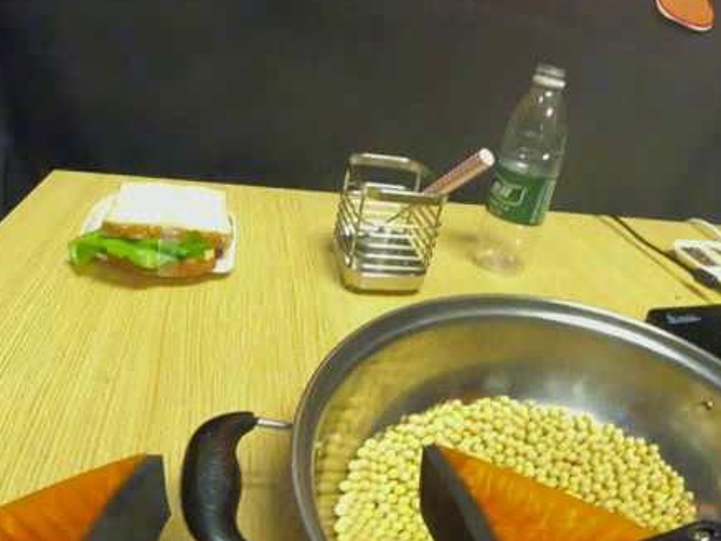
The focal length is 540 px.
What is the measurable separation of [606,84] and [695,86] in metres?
0.209

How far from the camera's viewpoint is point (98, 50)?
55.8cm

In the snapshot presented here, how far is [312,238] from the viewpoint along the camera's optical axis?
0.504 meters

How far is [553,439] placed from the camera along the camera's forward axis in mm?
283

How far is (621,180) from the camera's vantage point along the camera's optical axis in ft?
2.703

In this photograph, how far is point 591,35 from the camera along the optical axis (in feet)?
2.198

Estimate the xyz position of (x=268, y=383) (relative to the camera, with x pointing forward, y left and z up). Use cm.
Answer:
(30.9, 5.4, -7.8)

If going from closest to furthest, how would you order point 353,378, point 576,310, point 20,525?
1. point 20,525
2. point 353,378
3. point 576,310

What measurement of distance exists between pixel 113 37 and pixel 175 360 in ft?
1.670

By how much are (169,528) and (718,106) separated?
105.4 centimetres

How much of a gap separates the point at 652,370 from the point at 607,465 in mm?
72

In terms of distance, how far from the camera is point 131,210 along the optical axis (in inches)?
14.91

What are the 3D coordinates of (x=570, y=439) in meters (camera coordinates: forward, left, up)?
(0.282, -0.126, -0.116)

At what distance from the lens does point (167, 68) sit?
59.6 centimetres

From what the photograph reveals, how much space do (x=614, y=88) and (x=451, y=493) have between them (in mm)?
805

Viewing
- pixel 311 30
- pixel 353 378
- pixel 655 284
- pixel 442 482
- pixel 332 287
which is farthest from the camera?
pixel 311 30

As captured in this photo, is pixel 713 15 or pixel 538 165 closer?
pixel 538 165

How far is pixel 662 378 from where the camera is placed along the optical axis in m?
0.284

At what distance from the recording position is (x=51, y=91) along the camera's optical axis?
0.576m

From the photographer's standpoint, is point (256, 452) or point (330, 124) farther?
point (330, 124)

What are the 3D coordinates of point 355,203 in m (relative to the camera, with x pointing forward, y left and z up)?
(0.463, 0.004, 0.067)

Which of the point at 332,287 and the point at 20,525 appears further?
the point at 332,287

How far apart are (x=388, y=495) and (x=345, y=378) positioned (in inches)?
2.81
